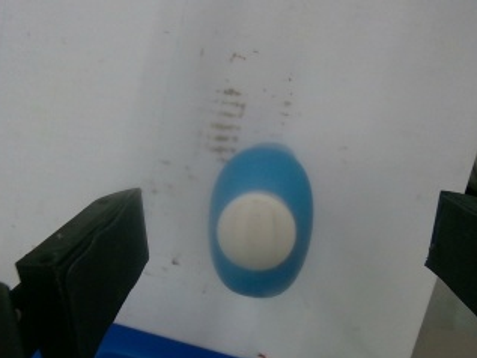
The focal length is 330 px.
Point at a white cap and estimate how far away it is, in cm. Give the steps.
Position in the image: (258, 226)
Endpoints: (217, 231), (295, 231)
Size in pixels = 295 - 217 = 78 px
Actual size: about 3.2 cm
Distance from the camera = focal length * actual size / size in pixels = 330 * 3.2 / 78 = 13.5 cm
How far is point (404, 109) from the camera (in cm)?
30.1
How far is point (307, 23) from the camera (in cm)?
29.9
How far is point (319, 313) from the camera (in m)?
0.329
